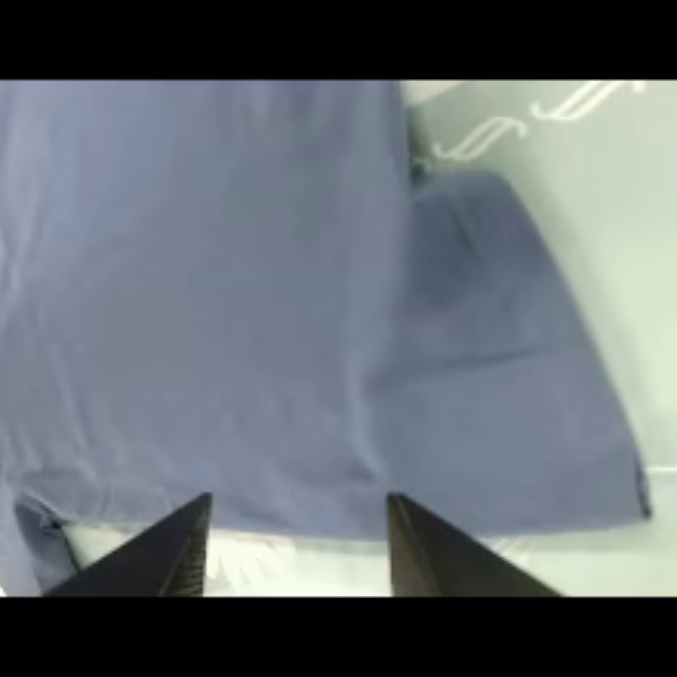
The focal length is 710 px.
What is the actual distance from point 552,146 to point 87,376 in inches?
12.00

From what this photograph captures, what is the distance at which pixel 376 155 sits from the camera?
267 millimetres

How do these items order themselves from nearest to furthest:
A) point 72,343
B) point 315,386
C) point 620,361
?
point 620,361 → point 315,386 → point 72,343

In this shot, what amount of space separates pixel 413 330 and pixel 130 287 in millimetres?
175

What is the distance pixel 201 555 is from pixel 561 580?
14.8 cm

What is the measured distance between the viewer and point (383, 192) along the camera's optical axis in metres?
0.269

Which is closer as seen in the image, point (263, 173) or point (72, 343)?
point (263, 173)

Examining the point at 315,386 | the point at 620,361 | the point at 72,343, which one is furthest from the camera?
the point at 72,343

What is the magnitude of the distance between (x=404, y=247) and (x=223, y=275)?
100 mm

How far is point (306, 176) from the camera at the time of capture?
0.290 m

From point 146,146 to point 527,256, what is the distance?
0.658ft

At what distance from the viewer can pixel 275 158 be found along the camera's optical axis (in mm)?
297

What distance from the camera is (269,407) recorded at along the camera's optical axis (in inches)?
13.01

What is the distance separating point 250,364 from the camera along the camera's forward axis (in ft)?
1.086

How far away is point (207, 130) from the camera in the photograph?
31.8 cm

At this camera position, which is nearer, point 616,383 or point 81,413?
point 616,383

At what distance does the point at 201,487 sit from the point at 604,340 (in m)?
0.232

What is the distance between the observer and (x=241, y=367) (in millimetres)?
335

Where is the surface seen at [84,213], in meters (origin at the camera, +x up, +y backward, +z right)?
(0.069, -0.388, -0.141)

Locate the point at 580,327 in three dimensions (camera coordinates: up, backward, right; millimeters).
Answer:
(3, -235, 78)

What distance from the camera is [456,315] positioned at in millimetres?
261

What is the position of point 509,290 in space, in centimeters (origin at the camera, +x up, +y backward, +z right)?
(1.6, -24.7, 5.8)

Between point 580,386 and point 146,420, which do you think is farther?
point 146,420
